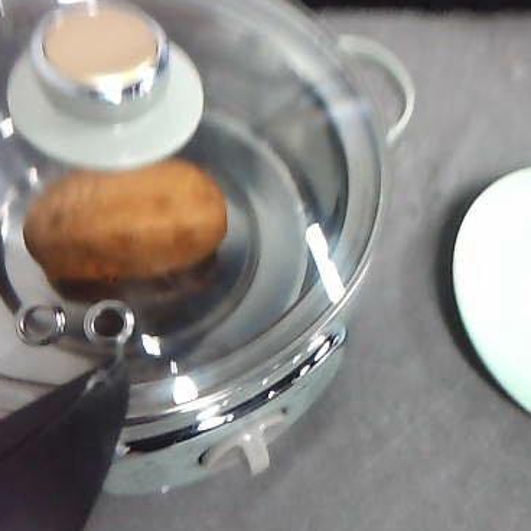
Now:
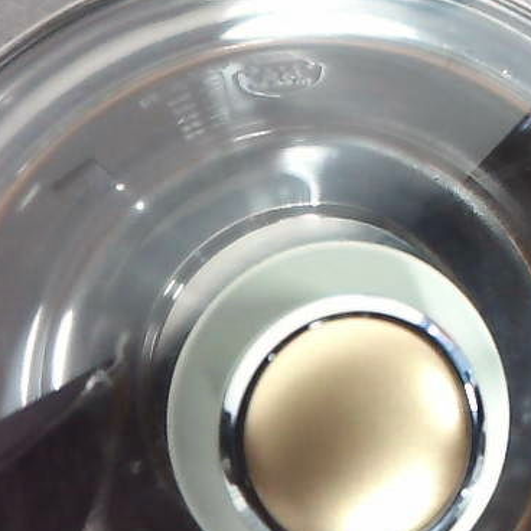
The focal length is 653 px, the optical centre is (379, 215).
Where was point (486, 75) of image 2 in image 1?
[212, 3]
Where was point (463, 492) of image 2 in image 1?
[158, 67]
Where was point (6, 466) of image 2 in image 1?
on the gripper
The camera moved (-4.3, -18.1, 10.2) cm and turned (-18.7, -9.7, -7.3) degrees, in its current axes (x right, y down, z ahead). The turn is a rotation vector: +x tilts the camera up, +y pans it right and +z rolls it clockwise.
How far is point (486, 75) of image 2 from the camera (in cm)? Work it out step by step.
Same point in image 1: (212, 3)
Lens distortion: small
With the camera's turn undone = (212, 3) rotated by (18.7, 9.7, 7.3) degrees = (354, -278)
Parallax in y = -278 - 75 = -353 px
Pixels from centre = -278 - 215 = -493 px
Depth = (focal length * move down - pixels from centre * move ahead) / parallax = (653 * (-18.1) - (-493) * 10.2) / (-353) = (-11819.3 - (-5028.6)) / (-353) = -6790.7 / (-353) = 19.2 cm
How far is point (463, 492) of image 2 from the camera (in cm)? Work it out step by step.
Same point in image 1: (158, 67)
Lens distortion: small
With the camera's turn undone = (158, 67) rotated by (18.7, 9.7, 7.3) degrees = (290, -196)
Parallax in y = -196 - 492 = -688 px
Pixels from centre = -196 - 215 = -411 px
Depth = (focal length * move down - pixels from centre * move ahead) / parallax = (653 * (-18.1) - (-411) * 10.2) / (-688) = (-11819.3 - (-4192.2)) / (-688) = -7627.1 / (-688) = 11.1 cm
